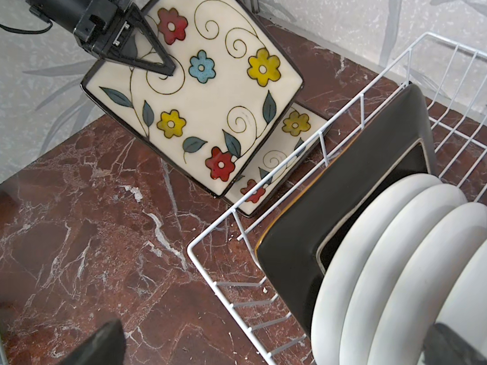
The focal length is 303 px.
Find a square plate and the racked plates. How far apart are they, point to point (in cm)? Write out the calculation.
Square plate: at (353, 180), depth ≈ 23.0 cm
Racked plates: at (413, 266), depth ≈ 21.1 cm
Difference in the image plane ≈ 6.6 cm
Depth difference = 23.0 − 21.1 = 1.9 cm
Distance = √(difference in the image plane² + depth difference²) = √(6.6² + 1.9²) = 6.9 cm
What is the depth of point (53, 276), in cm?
44.2
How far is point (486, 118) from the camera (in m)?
0.502
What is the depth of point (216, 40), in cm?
40.4
